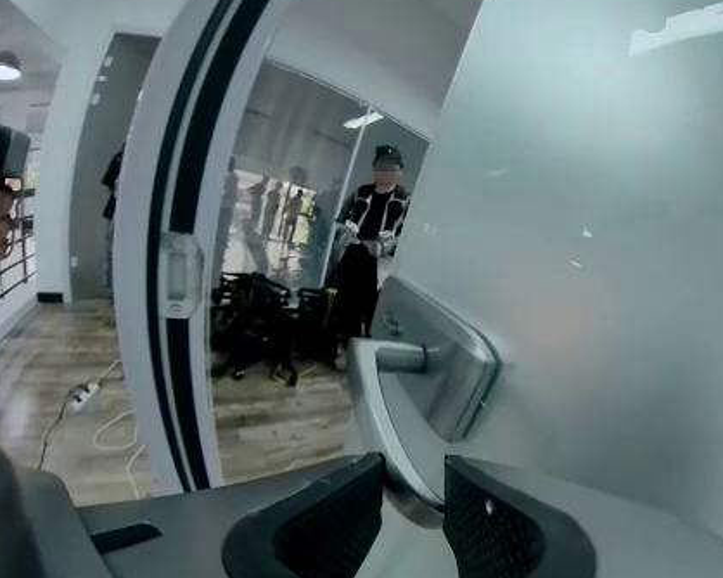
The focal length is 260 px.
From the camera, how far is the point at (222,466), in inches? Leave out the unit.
36.6

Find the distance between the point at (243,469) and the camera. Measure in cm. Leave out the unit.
93.7

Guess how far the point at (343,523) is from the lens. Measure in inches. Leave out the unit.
2.7

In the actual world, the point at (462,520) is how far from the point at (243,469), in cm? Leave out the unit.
123.9

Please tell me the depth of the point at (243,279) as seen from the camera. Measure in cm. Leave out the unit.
196.6

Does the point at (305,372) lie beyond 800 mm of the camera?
Yes

